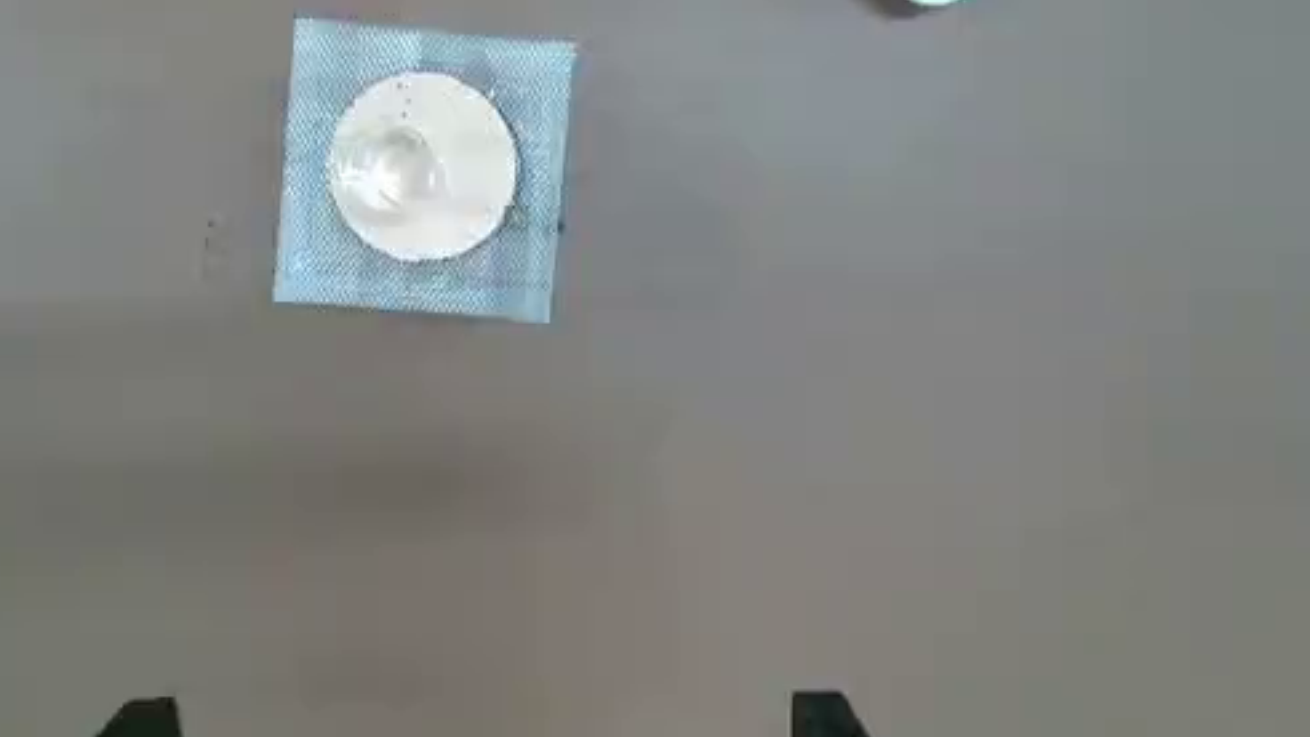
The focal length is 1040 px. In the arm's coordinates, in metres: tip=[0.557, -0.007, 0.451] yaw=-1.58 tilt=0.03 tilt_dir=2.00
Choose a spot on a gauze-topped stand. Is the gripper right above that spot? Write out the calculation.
Gauze-topped stand: at (425, 172)
Where the gripper would land: (564, 332)
Offset right in the picture ≈ -0.058 m
Offset up in the picture ≈ 0.088 m
Picture right, in the arm's axes = (cos(yaw), sin(yaw)) = (cos(-1.58), sin(-1.58)) = (-0.009, -1.000)
Picture up, in the arm's axes = (-sin(yaw), cos(yaw)) = (1.000, -0.009)
Move = offset right * picture right + offset up * picture up = -0.058 * (-0.009, -1.000) + 0.088 * (1.000, -0.009) = (0.089, 0.057) m
Target = tip + move = (0.557, -0.007) + (0.089, 0.057) = (0.646, 0.050) m
Distance to move = sqrt(0.089^2 + 0.057^2) = 0.106 m
Lined up (within 0.02 m)? 0.106 >= 0.02, so no
